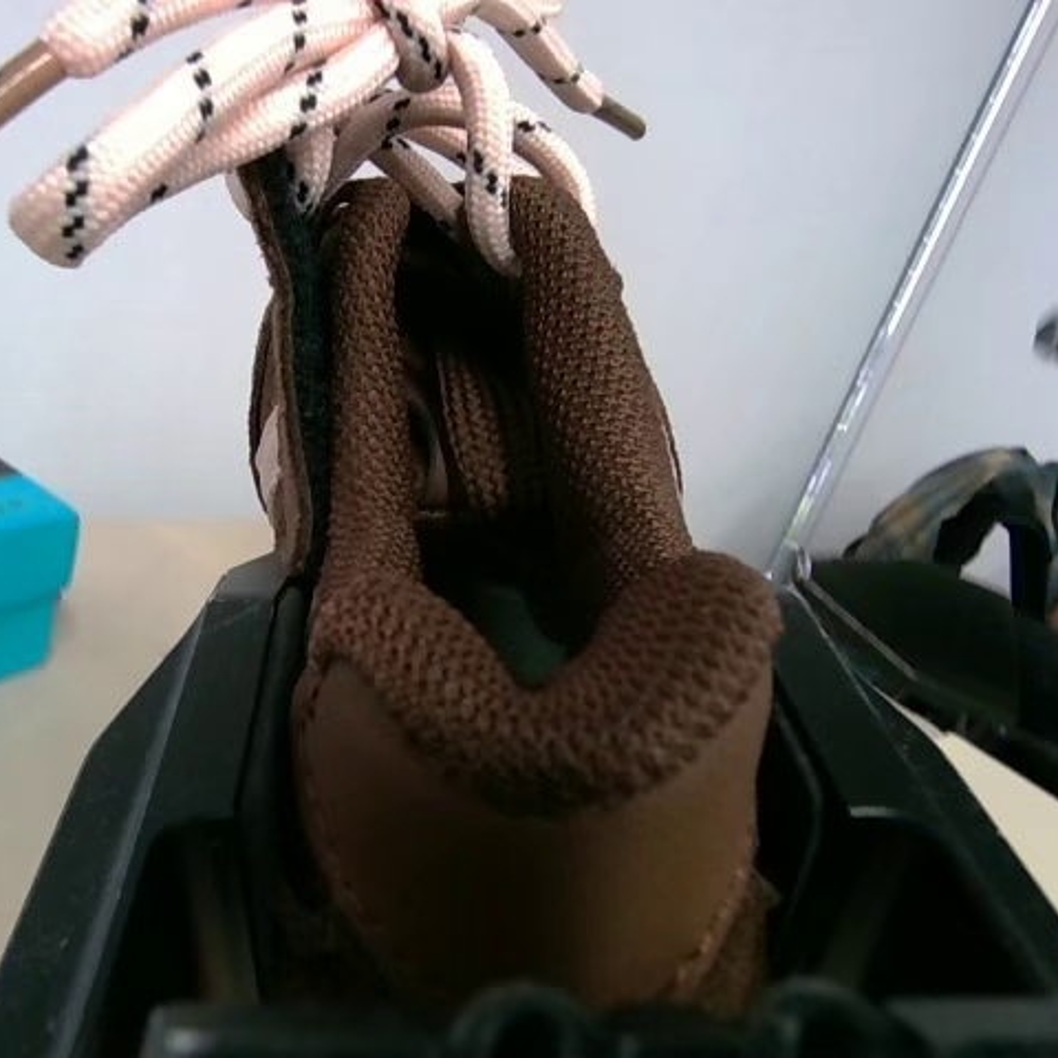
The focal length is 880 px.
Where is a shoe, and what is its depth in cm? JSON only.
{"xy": [457, 527], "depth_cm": 8.7}
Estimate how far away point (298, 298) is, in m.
0.083
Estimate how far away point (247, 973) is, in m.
0.061
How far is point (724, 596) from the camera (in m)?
0.061
